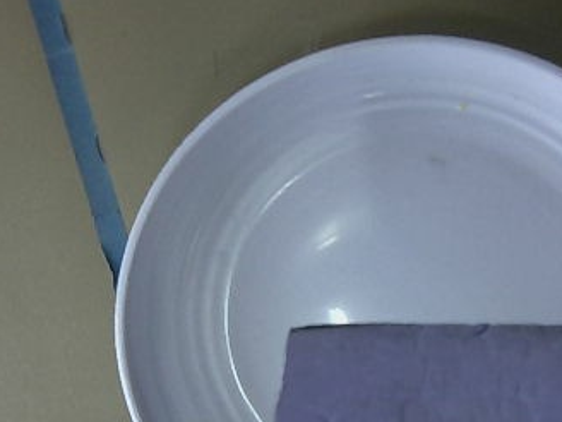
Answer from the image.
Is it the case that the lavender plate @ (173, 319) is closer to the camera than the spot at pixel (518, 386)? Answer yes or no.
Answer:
No
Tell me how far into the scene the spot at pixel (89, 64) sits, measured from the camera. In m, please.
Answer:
Approx. 0.273 m
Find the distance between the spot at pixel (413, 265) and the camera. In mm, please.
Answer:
Approx. 265 mm
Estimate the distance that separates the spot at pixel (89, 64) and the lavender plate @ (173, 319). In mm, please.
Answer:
Approx. 87 mm
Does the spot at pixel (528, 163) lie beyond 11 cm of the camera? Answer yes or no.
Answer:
Yes
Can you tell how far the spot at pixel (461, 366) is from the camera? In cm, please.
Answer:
Approx. 14.0 cm
